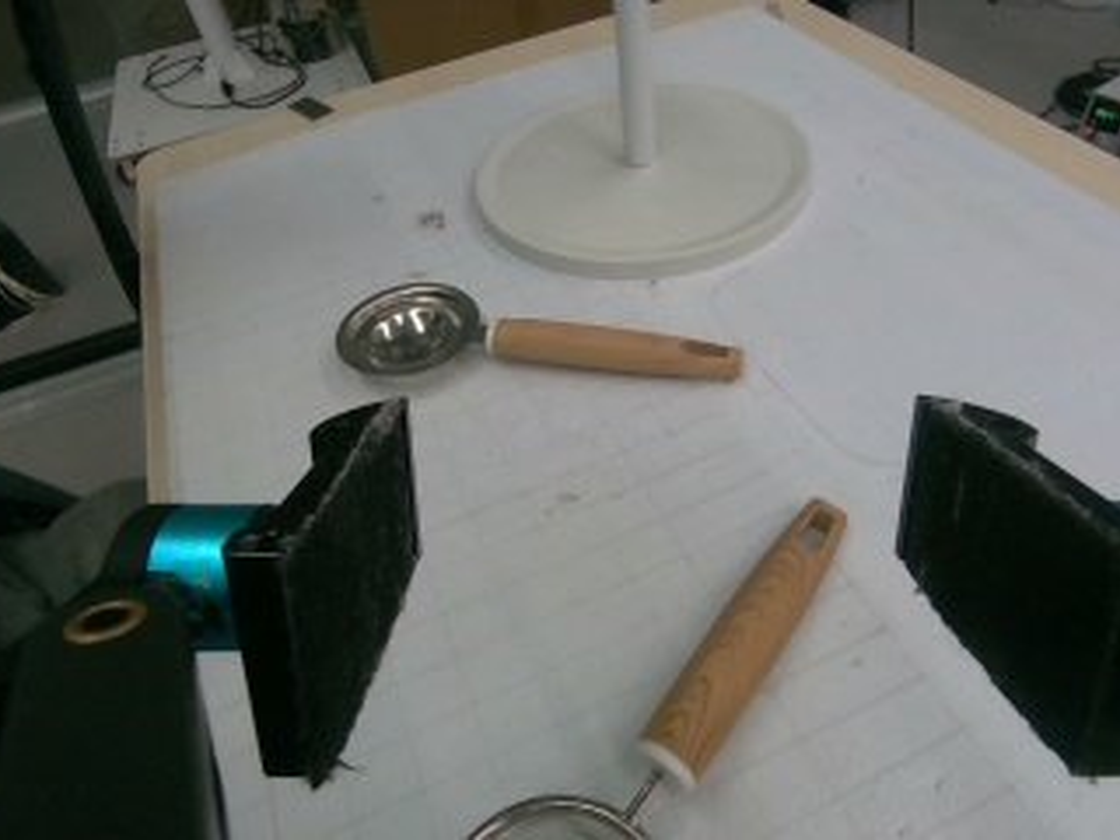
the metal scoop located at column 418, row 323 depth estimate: 16 inches.
